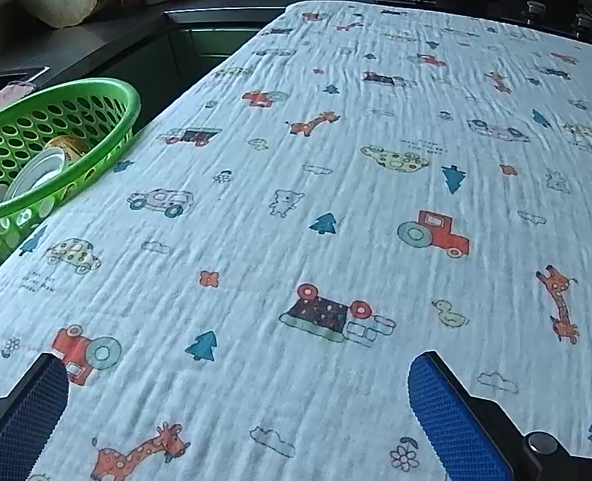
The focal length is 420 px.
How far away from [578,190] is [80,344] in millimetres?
358

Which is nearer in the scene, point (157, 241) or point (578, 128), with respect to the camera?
point (157, 241)

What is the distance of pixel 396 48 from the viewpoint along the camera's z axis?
0.474m

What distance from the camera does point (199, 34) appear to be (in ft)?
2.637

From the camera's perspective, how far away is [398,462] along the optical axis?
16.1 centimetres

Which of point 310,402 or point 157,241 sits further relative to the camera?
point 157,241

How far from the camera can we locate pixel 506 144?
31.8cm

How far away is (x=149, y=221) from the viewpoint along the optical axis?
28.0cm

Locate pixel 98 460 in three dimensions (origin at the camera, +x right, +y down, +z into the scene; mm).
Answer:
(-88, 104, 163)

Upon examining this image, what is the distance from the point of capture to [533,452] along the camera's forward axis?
6.9 centimetres

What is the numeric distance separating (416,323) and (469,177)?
0.440 feet

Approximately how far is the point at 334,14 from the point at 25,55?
0.671 meters

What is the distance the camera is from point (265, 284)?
23.6 centimetres

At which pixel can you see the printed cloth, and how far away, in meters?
(373, 217), 0.268 meters

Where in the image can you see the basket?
(30, 154)

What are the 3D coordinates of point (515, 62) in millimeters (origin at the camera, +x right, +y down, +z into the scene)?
(281, -215, 443)

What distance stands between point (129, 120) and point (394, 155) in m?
0.241

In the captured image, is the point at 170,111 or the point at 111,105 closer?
the point at 170,111

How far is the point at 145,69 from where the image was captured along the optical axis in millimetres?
788
